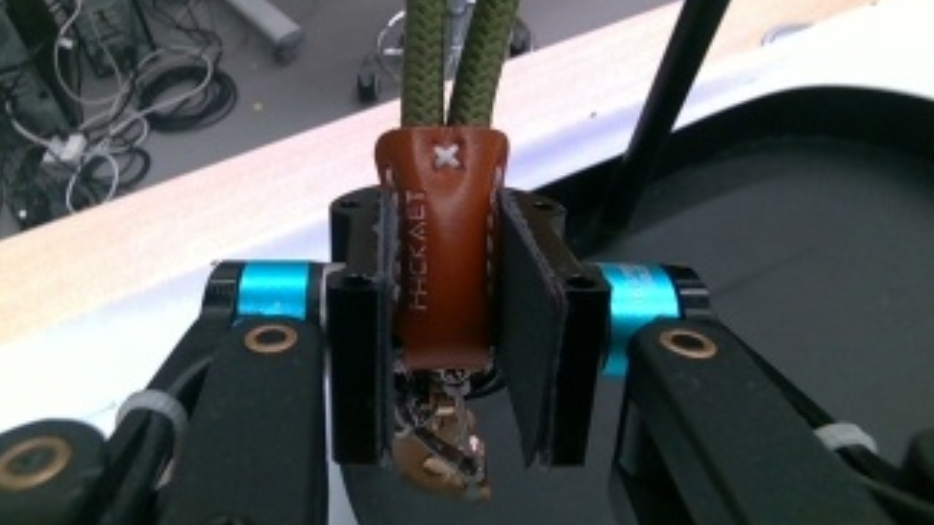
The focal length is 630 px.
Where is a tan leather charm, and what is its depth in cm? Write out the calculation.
Position in the image: (442, 162)
Endpoints: (441, 128), (441, 367)
Apparent size = 367 − 128 = 239 px
Real size ≈ 3.5 cm
Depth = focal length × real size ÷ apparent size = 630 × 3.5 ÷ 239 = 9.2 cm
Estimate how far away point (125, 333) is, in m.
0.251
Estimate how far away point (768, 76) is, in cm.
33.2
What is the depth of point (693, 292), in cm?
8.0
